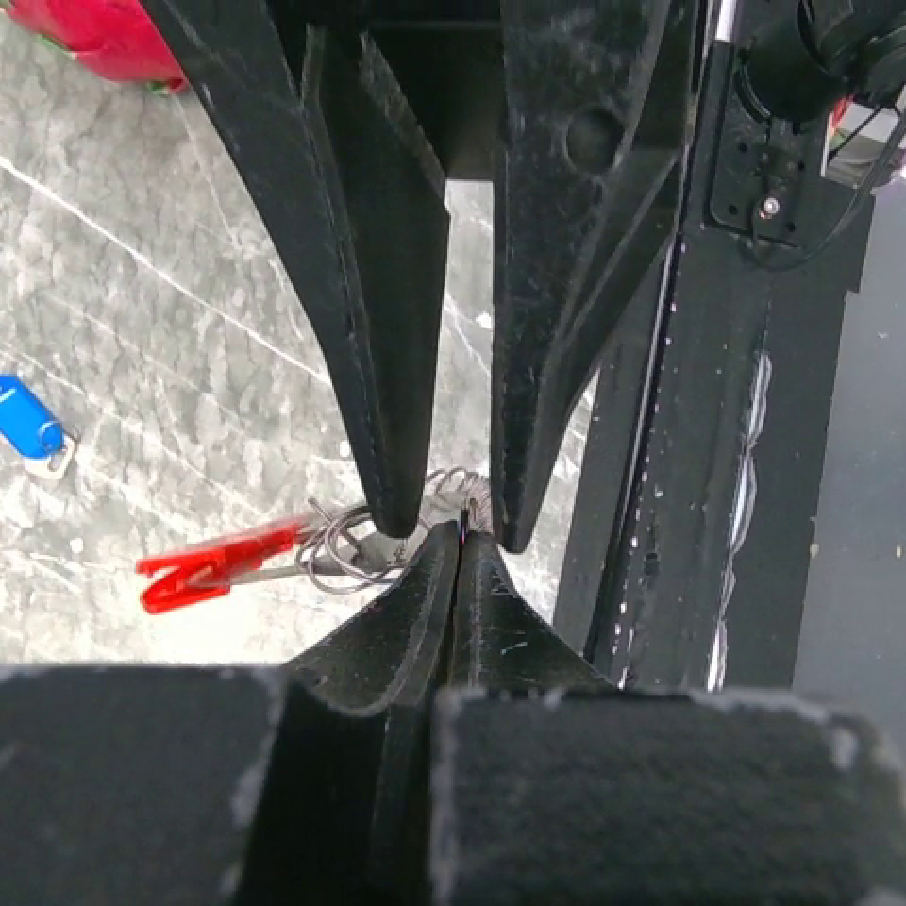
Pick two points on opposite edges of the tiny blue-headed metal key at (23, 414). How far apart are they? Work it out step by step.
Actual size ≈ 2.4 cm
Endpoints: (2, 434), (38, 401)
Size in the image = sqrt((38 - 2)^2 + (434 - 401)^2) = 49 px
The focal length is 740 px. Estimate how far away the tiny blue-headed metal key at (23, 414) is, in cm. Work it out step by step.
Depth = focal length * actual size / size in the image = 740 * 2.4 / 49 = 36.2 cm
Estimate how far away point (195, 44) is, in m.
0.096
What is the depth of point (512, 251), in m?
0.104
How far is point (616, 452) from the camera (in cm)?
43.7
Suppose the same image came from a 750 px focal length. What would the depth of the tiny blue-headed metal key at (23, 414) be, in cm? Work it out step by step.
Depth = focal length * actual size / size in the image = 750 * 2.4 / 49 = 36.7 cm
